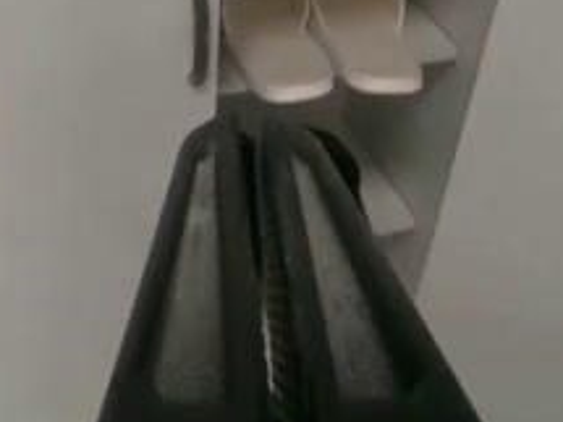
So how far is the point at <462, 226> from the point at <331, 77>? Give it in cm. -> about 18.7 cm
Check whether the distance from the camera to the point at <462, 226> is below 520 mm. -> no
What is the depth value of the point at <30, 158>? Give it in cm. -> about 52.6 cm
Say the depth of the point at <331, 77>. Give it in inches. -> about 24.8 in
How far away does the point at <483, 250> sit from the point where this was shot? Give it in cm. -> about 74.1 cm
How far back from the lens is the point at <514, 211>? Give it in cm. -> about 70.4 cm
